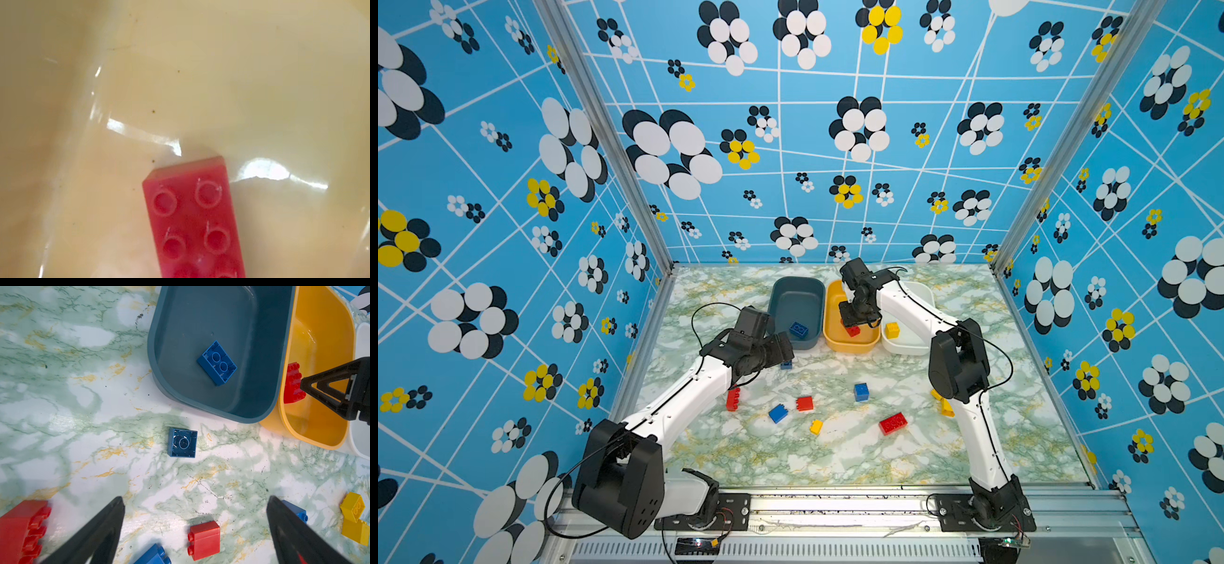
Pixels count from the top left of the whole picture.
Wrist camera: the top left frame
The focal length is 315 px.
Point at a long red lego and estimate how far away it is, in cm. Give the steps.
Location: (199, 250)
Edges: (158, 261), (240, 246)
Size in the image = √((240 - 158)² + (261 - 246)²) = 83 px
Real size ≈ 3.1 cm
Depth = focal length × real size / size in the image = 315 × 3.1 / 83 = 11.8 cm
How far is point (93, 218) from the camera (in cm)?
14.1
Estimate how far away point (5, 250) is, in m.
0.125
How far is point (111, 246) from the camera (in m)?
0.142
